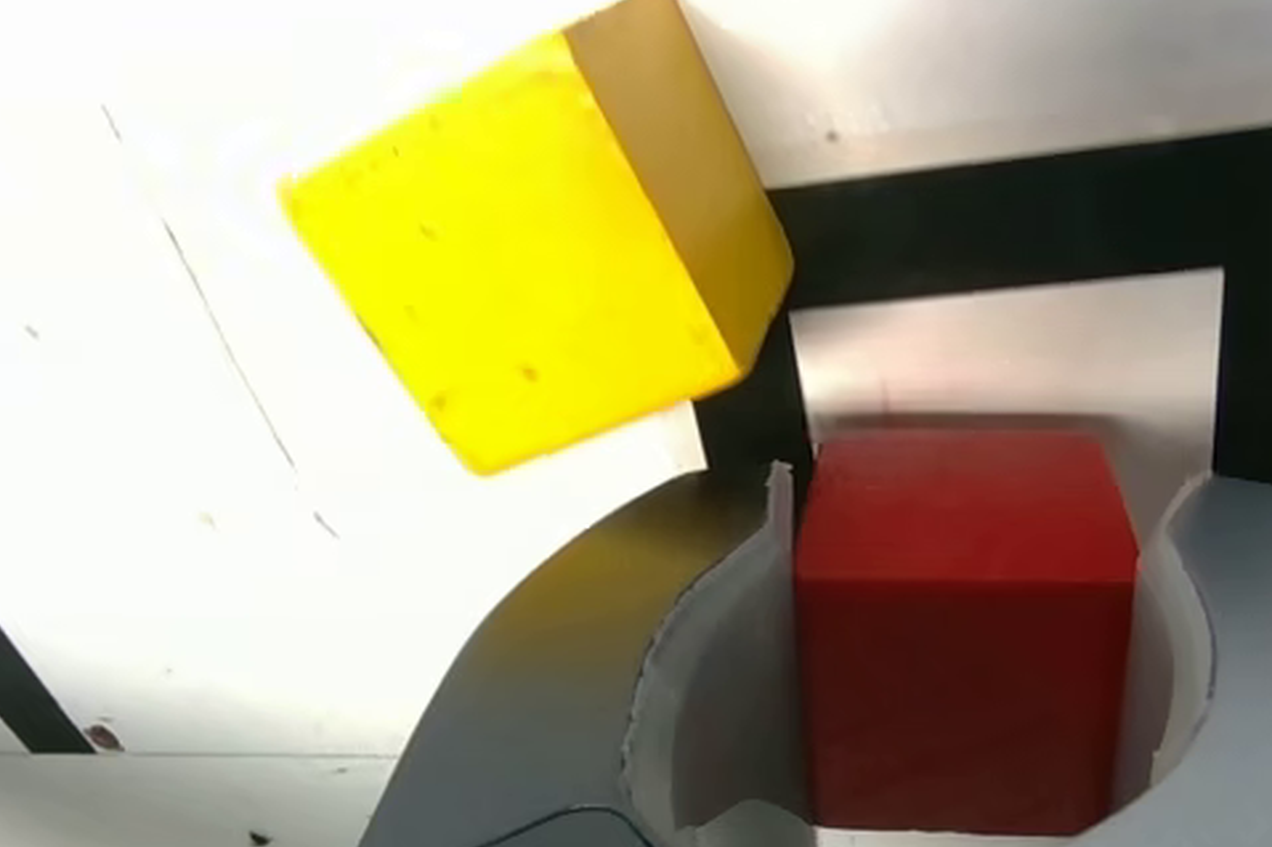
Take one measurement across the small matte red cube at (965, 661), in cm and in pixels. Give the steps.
Actual size: about 5.4 cm
Endpoints: (965, 431), (965, 829)
Apparent size = 829 - 431 = 398 px
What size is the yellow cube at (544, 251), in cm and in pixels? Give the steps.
Actual size: about 5.3 cm
Endpoints: (370, 332), (746, 159)
Apparent size = sqrt((746 - 370)^2 + (332 - 159)^2) = 414 px
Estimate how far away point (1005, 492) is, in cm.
12.9
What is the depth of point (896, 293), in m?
0.151
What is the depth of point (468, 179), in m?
0.111
